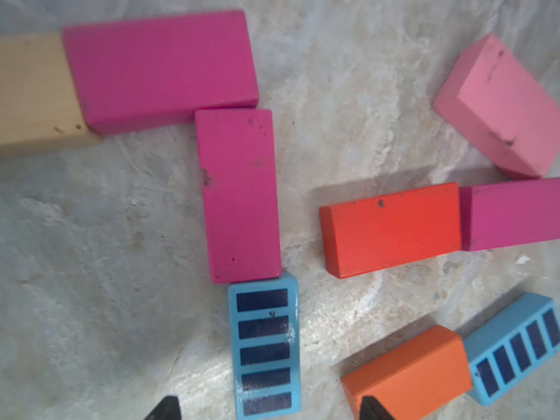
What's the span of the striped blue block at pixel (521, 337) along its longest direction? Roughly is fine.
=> That's around 0.06 metres.
